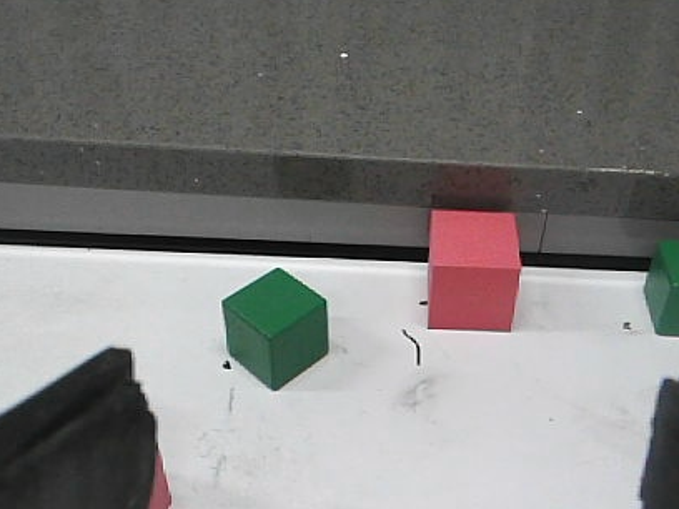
(1) If I'm looking through this camera, how far away is the surface at <343, 448>? Answer in a sentence.
Solution: The image puts the surface at <343, 448> at a depth of 49.4 cm.
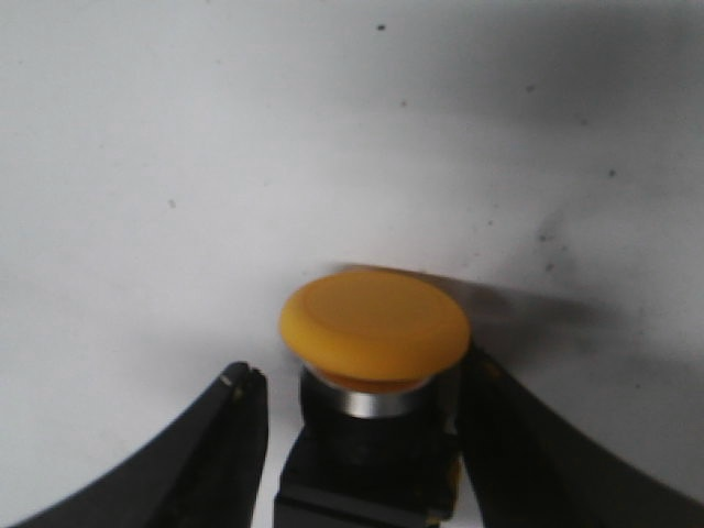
(2) If I'm looking through this camera, how far away is the surface at <449, 472>? Answer in a sentence.
Solution: The image puts the surface at <449, 472> at a depth of 11.2 cm.
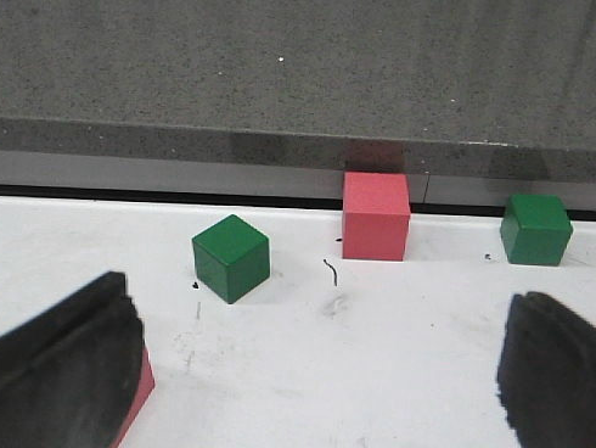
(3) If I'm looking through this camera, how far away is the surface at <316, 281>? Answer in a sentence.
Solution: The image puts the surface at <316, 281> at a depth of 55.2 cm.
